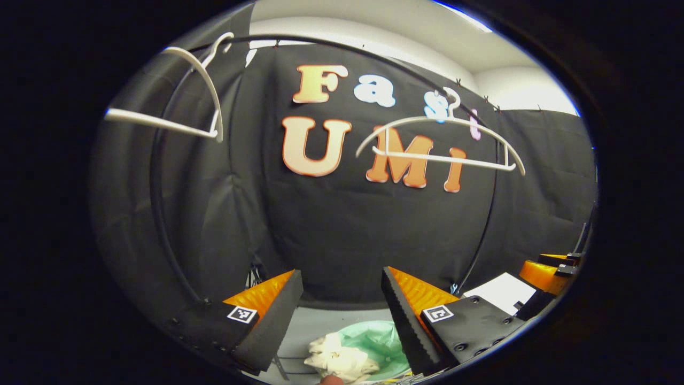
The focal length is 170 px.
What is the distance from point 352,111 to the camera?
0.73 m

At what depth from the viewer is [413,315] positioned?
0.217ft

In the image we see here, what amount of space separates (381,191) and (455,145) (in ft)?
1.72

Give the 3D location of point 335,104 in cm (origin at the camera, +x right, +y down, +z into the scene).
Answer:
(-2.9, -49.2, 72.1)

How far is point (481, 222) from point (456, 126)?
704 millimetres

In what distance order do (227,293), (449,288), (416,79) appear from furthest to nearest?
1. (449,288)
2. (416,79)
3. (227,293)

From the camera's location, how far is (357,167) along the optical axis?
2.597 feet

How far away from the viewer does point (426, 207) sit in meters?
0.82

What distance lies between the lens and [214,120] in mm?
229

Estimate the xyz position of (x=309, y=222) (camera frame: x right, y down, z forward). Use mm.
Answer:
(-166, 160, 843)

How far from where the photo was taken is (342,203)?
826mm

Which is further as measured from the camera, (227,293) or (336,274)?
(336,274)

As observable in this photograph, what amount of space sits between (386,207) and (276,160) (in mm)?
607

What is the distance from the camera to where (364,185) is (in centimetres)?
80.7

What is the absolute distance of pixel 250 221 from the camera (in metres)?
0.78

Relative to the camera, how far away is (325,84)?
685 millimetres

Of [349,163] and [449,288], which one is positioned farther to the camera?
[449,288]

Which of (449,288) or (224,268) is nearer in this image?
(224,268)

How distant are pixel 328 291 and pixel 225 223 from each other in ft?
2.59

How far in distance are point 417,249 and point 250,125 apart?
1.18 meters

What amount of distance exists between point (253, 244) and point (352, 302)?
0.82m

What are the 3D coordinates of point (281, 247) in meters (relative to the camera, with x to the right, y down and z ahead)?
(-0.338, 0.339, 0.870)

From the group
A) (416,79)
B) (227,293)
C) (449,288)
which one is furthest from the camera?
(449,288)
